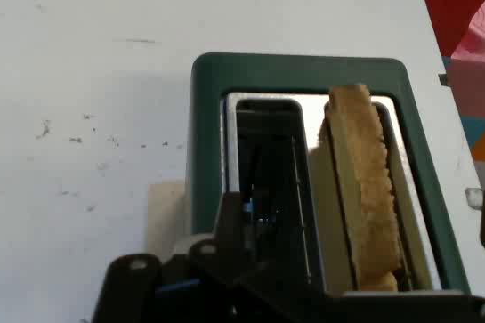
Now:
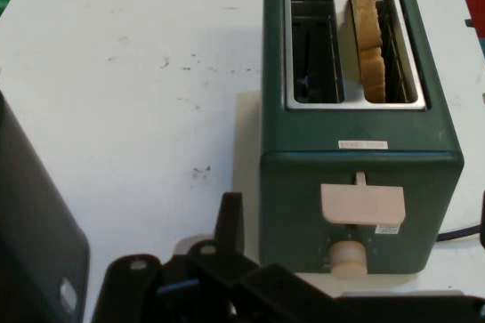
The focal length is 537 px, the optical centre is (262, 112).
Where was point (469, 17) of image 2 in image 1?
[443, 70]
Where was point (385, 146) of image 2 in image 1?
out of view
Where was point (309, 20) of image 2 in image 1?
[262, 134]
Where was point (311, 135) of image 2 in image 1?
out of view
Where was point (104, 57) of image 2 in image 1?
out of view
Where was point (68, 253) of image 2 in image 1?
out of view
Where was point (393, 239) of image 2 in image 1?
out of view
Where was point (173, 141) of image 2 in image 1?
[50, 271]
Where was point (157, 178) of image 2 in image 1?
out of view
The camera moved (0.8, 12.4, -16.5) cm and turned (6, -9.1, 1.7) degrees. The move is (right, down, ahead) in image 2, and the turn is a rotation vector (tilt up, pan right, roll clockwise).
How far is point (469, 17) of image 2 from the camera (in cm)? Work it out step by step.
Same point in image 1: (443, 70)
Lens distortion: small
Without the rotation = (443, 70) rotated by (-6, 9.1, -1.7) degrees = (543, 118)
Disparity in y = 118 − 17 = 101 px
Pixels from centre = 118 − 112 = 6 px
Depth = (focal length × move down − pixels from centre × move ahead) ÷ disparity = (537 × 12.4 − 6 × (-16.5)) ÷ 101 = (6658.8 − (-99)) ÷ 101 = 6757.8 ÷ 101 = 66.9 cm
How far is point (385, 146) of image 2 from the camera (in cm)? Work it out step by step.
Same point in image 1: out of view, so can't triangulate
Depth by eye ≈ 33.4 cm
